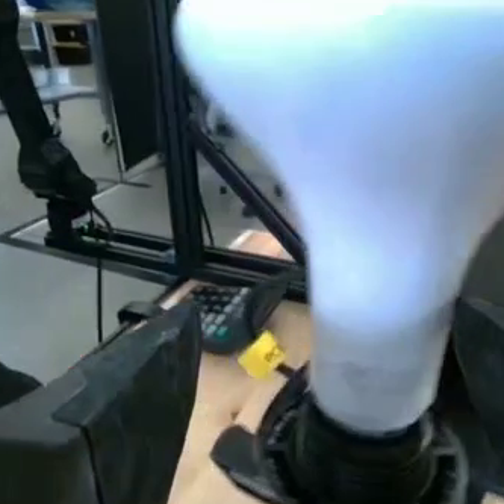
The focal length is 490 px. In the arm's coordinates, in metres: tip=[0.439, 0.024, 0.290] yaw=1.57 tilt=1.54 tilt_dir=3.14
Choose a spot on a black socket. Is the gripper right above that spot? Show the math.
Black socket: at (362, 451)
Spot straight below the gripper: (331, 321)
Offset right in the picture ≈ 0.011 m
Offset up in the picture ≈ 0.002 m
Picture right, in the arm's axes = (cos(yaw), sin(yaw)) = (cos(1.57), sin(1.57)) = (0.001, 1.000)
Picture up, in the arm's axes = (-sin(yaw), cos(yaw)) = (-1.000, 0.001)
Move = offset right * picture right + offset up * picture up = 0.011 * (0.001, 1.000) + 0.002 * (-1.000, 0.001) = (-0.002, 0.011) m
New position = tip + move = (0.439, 0.024) + (-0.002, 0.011) = (0.437, 0.035) m
Distance to move = sqrt((-0.002)^2 + 0.011^2) = 0.011 m
Lined up (within 0.02 m)? 0.011 < 0.02, so yes
